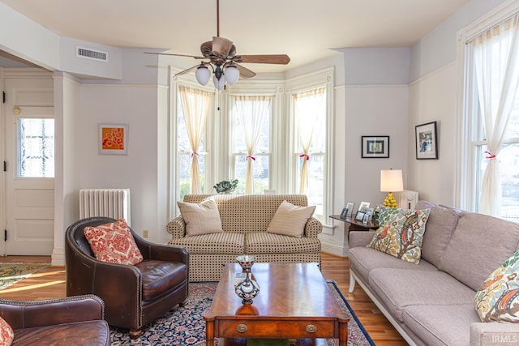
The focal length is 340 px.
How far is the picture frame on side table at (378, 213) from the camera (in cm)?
388.0
